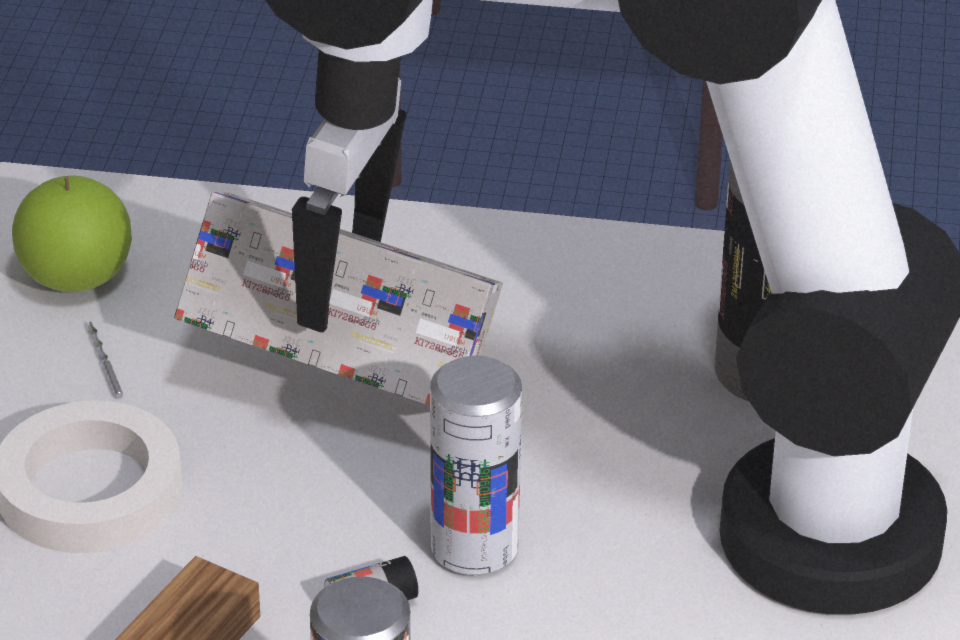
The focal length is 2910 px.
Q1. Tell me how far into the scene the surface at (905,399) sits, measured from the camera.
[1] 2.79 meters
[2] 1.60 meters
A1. 2

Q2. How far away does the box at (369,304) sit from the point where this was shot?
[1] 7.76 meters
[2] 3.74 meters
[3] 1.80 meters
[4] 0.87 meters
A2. 3

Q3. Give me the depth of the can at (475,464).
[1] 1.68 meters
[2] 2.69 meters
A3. 1

